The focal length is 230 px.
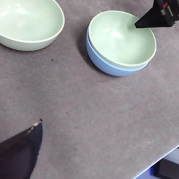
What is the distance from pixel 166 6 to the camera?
0.427m

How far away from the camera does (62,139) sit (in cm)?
38.7

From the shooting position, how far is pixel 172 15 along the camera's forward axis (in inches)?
16.92

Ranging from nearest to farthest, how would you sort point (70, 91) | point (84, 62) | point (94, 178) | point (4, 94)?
point (94, 178)
point (4, 94)
point (70, 91)
point (84, 62)

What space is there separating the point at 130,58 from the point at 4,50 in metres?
0.241

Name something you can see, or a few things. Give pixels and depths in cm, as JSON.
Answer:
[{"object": "stacked green bowl", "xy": [121, 39], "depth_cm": 51.5}, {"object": "dark box", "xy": [172, 170], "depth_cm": 128.1}, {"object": "lone green bowl", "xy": [20, 14], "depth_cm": 47.6}]

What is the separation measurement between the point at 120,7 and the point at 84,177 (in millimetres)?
435

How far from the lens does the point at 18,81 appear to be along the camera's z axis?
1.372 ft

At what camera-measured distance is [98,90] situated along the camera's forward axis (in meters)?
0.454

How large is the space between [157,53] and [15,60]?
12.80 inches

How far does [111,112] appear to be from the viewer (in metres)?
0.438

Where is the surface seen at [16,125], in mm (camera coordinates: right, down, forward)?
(-111, 55, 379)

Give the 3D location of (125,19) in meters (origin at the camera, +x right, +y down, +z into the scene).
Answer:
(0.079, -0.152, 0.499)

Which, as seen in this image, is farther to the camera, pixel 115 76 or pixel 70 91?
pixel 115 76

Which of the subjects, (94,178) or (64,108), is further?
(64,108)

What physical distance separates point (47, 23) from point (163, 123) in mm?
304

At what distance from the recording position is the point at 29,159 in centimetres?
11.9

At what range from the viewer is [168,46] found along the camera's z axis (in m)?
0.587
